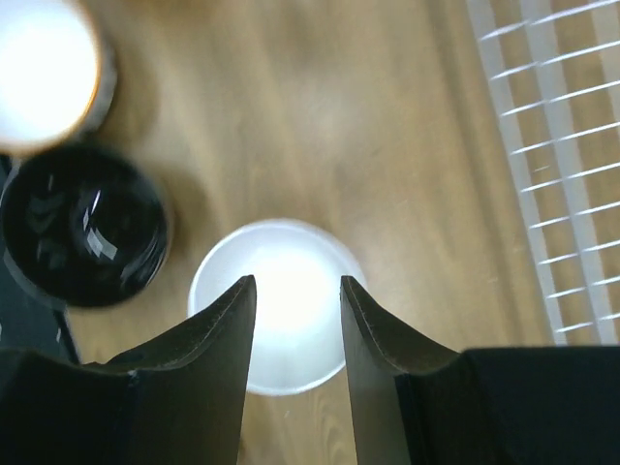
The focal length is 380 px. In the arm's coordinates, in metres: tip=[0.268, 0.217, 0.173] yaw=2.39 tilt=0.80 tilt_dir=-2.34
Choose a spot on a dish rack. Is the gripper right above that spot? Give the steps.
Dish rack: at (549, 53)
Spot straight below the gripper: (301, 246)
Offset right in the image ≈ 0.197 m
Offset up in the image ≈ 0.148 m
Image right, in the arm's axes = (cos(yaw), sin(yaw)) = (cos(2.39), sin(2.39)) = (-0.731, 0.683)
Image up, in the arm's axes = (-sin(yaw), cos(yaw)) = (-0.683, -0.731)
Move = offset right × image right + offset up × image up = 0.197 × (-0.731, 0.683) + 0.148 × (-0.683, -0.731) = (-0.245, 0.026) m
New position = tip + move = (0.268, 0.217) + (-0.245, 0.026) = (0.023, 0.243) m
Length of the move = √((-0.245)² + 0.026²) = 0.246 m
Lined up (within 0.02 m)? 0.246 ≥ 0.02, so no
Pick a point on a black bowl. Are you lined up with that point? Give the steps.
Black bowl: at (84, 227)
Spot straight below the gripper: (301, 246)
Offset right in the image ≈ -0.168 m
Offset up in the image ≈ 0.018 m
Image right, in the arm's axes = (cos(yaw), sin(yaw)) = (cos(2.39), sin(2.39)) = (-0.731, 0.683)
Image up, in the arm's axes = (-sin(yaw), cos(yaw)) = (-0.683, -0.731)
Move = offset right × image right + offset up × image up = -0.168 × (-0.731, 0.683) + 0.018 × (-0.683, -0.731) = (0.111, -0.128) m
New position = tip + move = (0.268, 0.217) + (0.111, -0.128) = (0.379, 0.089) m
Length of the move = √(0.111² + (-0.128)²) = 0.169 m
Lined up (within 0.02 m)? 0.169 ≥ 0.02, so no
